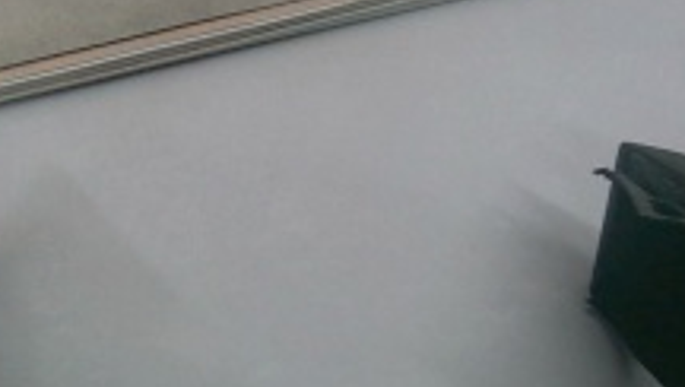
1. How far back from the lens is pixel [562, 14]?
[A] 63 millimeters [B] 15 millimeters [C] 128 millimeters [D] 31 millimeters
[C] 128 millimeters
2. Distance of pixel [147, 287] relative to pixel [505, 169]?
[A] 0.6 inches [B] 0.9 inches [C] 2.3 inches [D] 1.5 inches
[C] 2.3 inches
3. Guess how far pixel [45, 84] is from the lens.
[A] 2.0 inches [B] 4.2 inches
[B] 4.2 inches
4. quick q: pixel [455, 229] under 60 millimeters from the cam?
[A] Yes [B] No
[B] No
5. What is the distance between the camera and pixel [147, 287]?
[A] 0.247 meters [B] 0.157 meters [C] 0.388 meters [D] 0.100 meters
[D] 0.100 meters
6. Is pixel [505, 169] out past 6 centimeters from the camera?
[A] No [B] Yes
[B] Yes
